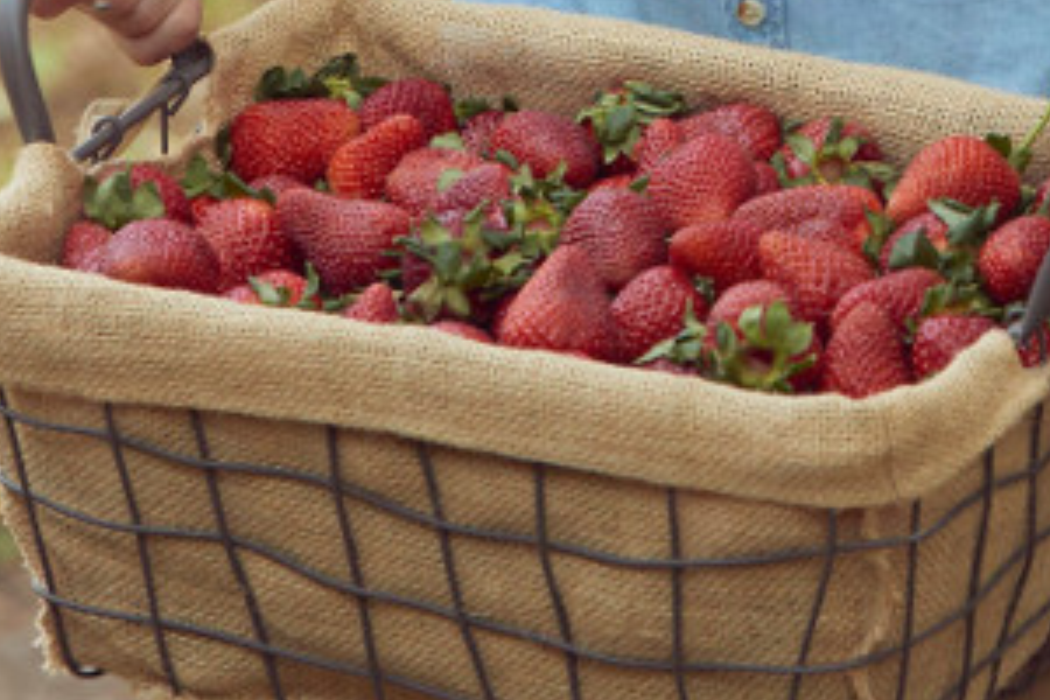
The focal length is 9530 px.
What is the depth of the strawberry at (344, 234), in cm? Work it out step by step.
Opposite edges: (278, 218), (411, 218)
Physical size ≈ 3.7 cm
Size in the image = 411 − 278 = 133 px
Depth = focal length × physical size ÷ size in the image = 9530 × 3.7 ÷ 133 = 265.1 cm
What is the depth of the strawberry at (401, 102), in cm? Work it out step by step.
Opposite edges: (357, 107), (457, 123)
Physical size ≈ 2.9 cm
Size in the image = √((457 − 357)² + (123 − 107)²) = 101 px
Depth = focal length × physical size ÷ size in the image = 9530 × 2.9 ÷ 101 = 273.6 cm
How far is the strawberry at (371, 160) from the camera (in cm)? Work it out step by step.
Opposite edges: (411, 112), (337, 197)
Physical size ≈ 3.2 cm
Size in the image = √((411 − 337)² + (197 − 112)²) = 113 px
Depth = focal length × physical size ÷ size in the image = 9530 × 3.2 ÷ 113 = 269.9 cm
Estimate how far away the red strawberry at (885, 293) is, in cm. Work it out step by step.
Opposite edges: (830, 327), (938, 272)
Physical size ≈ 3.3 cm
Size in the image = √((938 − 830)² + (327 − 272)²) = 121 px
Depth = focal length × physical size ÷ size in the image = 9530 × 3.3 ÷ 121 = 259.9 cm
